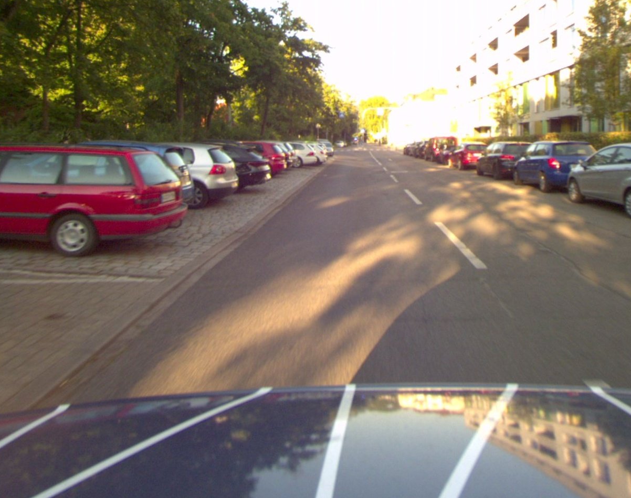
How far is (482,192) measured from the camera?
1398 centimetres

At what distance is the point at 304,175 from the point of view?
22.9m

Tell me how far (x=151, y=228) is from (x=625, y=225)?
838cm

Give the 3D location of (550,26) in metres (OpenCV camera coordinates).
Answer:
(18.64, -17.31, 33.66)

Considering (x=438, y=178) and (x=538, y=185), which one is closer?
(x=538, y=185)

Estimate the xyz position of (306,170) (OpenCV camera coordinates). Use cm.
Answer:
(-41, -431, 2575)

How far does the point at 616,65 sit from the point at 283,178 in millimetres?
17481

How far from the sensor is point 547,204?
37.8 ft

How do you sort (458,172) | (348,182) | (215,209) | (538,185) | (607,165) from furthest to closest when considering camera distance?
(458,172)
(348,182)
(538,185)
(215,209)
(607,165)

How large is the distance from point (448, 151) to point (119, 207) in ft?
80.5

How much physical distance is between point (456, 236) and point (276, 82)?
19383 millimetres

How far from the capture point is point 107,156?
734cm

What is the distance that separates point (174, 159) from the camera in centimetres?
950

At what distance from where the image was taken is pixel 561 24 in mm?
31840

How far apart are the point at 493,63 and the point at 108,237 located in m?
53.1

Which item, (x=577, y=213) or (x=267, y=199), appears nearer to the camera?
(x=577, y=213)

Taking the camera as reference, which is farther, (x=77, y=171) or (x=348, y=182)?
(x=348, y=182)

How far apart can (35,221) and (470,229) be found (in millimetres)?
6653

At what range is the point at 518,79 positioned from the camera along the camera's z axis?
137ft

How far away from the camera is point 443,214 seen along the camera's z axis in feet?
33.3

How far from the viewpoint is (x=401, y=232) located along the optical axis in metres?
8.56

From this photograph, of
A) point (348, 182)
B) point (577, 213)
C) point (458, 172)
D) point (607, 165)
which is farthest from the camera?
point (458, 172)

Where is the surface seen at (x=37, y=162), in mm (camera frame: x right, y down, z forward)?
(-3693, -1202, 6598)
